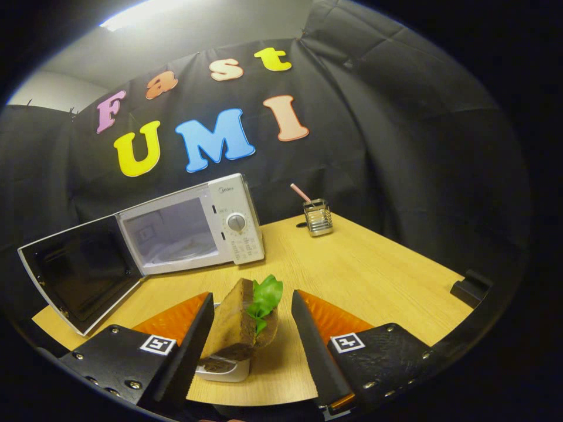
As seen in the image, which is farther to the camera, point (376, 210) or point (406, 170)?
point (376, 210)

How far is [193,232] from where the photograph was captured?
51.3 centimetres

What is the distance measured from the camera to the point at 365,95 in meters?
0.629

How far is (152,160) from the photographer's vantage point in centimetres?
77.3

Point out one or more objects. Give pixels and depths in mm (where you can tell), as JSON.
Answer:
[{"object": "pink straw-like stick", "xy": [300, 193], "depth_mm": 633}, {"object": "small metal wire-sided cup", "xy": [318, 217]}, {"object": "white countertop microwave", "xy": [193, 228], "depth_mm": 510}, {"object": "small black block", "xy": [470, 288]}, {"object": "light wooden tabletop", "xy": [377, 275], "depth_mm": 272}]

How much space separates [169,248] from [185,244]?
2.55 inches

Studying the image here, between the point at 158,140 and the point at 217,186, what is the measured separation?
2.256 ft

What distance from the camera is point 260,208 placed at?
2.828ft

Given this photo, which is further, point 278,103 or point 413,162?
point 278,103

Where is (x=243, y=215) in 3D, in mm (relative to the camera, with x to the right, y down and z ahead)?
(-85, 11, 420)

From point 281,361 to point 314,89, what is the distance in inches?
43.93

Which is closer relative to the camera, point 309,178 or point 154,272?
point 154,272

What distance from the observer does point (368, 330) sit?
69 mm

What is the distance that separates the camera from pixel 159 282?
43.5cm

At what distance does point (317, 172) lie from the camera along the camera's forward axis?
0.859m

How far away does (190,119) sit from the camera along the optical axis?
0.766m

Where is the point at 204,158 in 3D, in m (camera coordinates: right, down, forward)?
(-0.349, -0.284, 0.809)

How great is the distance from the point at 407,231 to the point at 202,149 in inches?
38.72
